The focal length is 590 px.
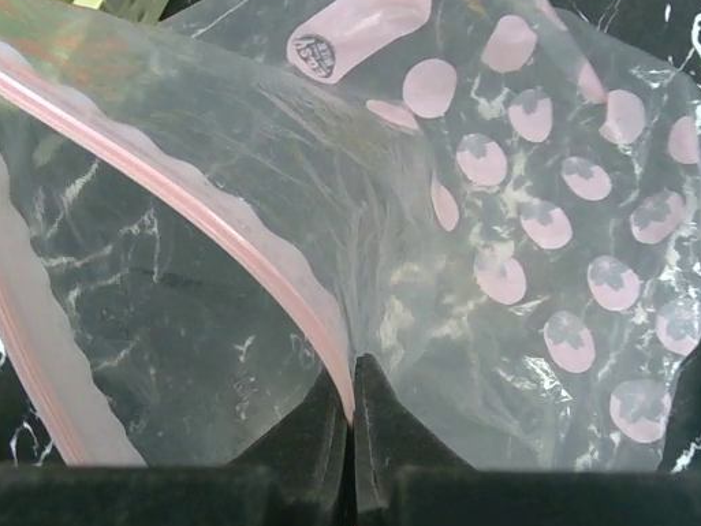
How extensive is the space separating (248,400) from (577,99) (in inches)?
9.89

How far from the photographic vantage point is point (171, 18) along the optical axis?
1.124 ft

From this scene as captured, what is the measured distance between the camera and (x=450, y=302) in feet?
1.05

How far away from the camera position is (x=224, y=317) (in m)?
0.33

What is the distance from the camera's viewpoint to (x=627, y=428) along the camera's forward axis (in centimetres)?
32.1

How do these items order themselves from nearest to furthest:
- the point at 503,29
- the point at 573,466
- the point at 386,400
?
the point at 386,400 → the point at 573,466 → the point at 503,29

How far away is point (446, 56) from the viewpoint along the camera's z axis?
341mm

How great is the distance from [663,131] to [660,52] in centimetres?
4.9

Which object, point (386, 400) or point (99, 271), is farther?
point (99, 271)

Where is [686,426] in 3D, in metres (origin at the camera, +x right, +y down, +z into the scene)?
(0.190, 0.093, 0.326)

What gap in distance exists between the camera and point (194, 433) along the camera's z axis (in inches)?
12.71

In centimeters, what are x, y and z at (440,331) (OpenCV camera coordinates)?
(4.8, 3.7, 31.7)

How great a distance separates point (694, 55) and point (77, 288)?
37.5 cm

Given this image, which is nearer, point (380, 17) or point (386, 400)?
point (386, 400)

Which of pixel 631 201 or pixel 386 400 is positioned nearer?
pixel 386 400

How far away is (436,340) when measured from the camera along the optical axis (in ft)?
1.03

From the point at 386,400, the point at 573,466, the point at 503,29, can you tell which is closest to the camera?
the point at 386,400

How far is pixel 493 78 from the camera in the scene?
34.0cm

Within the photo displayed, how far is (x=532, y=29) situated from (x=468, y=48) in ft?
0.13

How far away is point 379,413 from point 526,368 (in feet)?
0.79

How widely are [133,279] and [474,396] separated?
19.8 cm

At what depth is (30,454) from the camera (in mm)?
327

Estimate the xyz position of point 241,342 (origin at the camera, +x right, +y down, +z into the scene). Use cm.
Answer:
(-6.1, 4.5, 33.1)
